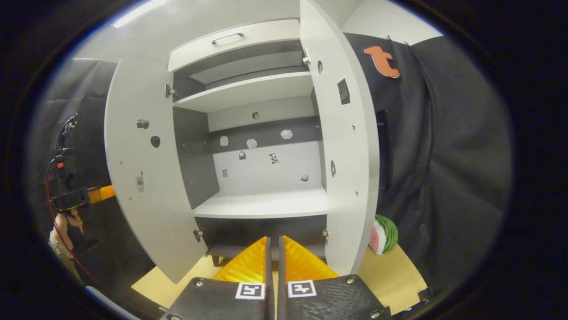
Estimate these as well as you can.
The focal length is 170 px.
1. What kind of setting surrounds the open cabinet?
It stands in an indoor space with black cloth hung around it.
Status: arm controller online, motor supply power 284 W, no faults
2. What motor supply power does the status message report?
284 W
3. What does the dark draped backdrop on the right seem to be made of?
Black fabric
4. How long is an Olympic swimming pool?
50 metres
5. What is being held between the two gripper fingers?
Nothing
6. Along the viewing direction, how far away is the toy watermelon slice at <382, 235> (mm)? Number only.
512
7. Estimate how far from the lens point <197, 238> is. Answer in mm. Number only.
449
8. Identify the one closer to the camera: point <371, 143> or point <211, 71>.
point <371, 143>
